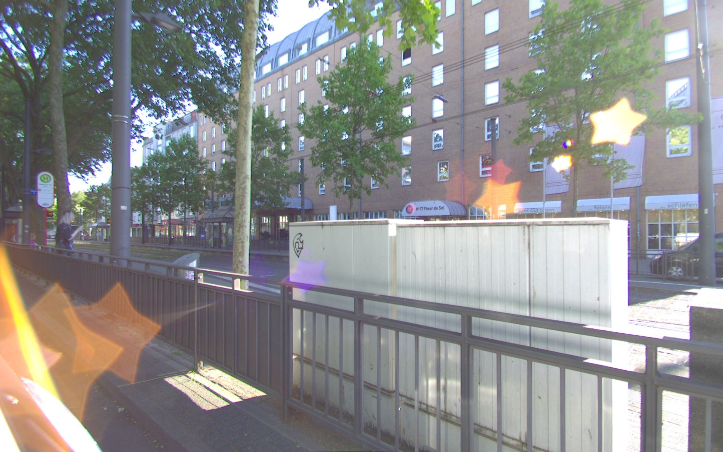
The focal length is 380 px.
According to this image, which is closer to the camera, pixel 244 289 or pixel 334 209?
pixel 244 289

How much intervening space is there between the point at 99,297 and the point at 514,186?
90.2ft

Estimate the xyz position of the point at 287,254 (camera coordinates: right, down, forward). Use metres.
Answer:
(-0.54, 0.23, 2.96)

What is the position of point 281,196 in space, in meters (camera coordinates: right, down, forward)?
(-5.99, -2.23, 30.08)

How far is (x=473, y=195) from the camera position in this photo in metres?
30.3

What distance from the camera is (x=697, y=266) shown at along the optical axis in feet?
38.8

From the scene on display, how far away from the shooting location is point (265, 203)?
32.4 m

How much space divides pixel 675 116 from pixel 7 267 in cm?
2496

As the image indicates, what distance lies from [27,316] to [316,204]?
3728 cm

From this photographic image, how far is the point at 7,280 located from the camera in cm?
1093

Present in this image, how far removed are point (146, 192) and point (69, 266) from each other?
52.6 m

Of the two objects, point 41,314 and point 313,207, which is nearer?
point 41,314

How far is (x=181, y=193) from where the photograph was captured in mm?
38784

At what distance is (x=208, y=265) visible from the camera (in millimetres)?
19628

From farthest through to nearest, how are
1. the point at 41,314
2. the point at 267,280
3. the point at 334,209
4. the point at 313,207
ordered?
the point at 313,207 > the point at 334,209 > the point at 267,280 > the point at 41,314

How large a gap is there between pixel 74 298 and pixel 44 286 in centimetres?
278

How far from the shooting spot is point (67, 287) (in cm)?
767

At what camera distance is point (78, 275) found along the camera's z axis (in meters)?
6.97

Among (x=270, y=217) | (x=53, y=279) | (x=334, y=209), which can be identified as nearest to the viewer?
(x=53, y=279)

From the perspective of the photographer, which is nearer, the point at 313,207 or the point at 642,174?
the point at 642,174

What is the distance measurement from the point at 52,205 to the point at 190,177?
24.3m

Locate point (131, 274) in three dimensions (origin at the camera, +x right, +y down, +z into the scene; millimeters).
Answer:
(-2963, 634, 4974)

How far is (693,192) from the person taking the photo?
21338mm
